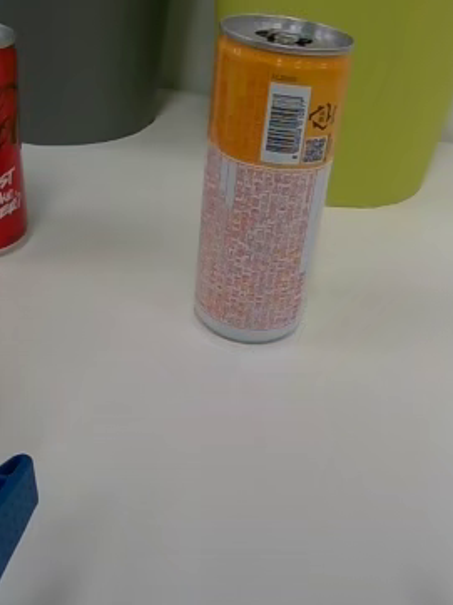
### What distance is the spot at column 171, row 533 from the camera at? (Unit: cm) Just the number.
22

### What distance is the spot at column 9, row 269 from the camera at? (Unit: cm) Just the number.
33

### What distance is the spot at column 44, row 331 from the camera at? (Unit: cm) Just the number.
29

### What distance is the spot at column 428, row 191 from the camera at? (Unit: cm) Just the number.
46

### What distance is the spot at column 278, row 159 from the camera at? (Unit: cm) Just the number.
24

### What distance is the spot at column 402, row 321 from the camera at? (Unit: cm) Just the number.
33

